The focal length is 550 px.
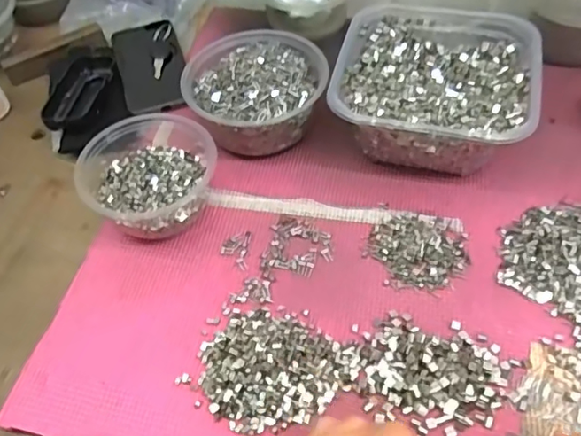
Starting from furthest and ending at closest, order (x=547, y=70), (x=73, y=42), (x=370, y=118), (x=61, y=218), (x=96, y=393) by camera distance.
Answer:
(x=73, y=42)
(x=547, y=70)
(x=61, y=218)
(x=370, y=118)
(x=96, y=393)

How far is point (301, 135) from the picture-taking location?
52.8 centimetres

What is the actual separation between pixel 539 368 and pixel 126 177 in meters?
0.364

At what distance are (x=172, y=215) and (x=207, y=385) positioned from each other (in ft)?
0.465

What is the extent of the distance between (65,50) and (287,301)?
43.5 centimetres

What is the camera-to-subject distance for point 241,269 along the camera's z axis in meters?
0.459

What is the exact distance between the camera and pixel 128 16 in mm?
701

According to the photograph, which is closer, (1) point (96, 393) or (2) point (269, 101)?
(1) point (96, 393)

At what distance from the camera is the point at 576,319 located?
0.410m

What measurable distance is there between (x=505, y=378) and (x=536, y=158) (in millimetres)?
223

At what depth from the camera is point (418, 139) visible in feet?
1.519

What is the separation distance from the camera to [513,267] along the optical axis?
439 mm

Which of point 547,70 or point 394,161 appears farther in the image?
point 547,70

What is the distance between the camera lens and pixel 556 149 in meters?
0.513

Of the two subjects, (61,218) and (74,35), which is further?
(74,35)

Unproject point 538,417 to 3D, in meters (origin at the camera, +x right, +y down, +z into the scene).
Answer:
(0.168, 0.135, 0.372)

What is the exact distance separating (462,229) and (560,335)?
11.2 cm

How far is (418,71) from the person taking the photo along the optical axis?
53.3 centimetres

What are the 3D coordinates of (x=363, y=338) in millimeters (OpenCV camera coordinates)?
(55, 91, 412)

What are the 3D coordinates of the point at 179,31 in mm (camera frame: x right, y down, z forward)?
(-137, -230, 677)

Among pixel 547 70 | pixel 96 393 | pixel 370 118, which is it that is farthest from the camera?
pixel 547 70

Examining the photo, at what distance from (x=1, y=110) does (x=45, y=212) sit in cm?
16.1

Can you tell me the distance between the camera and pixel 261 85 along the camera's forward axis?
50.1 centimetres
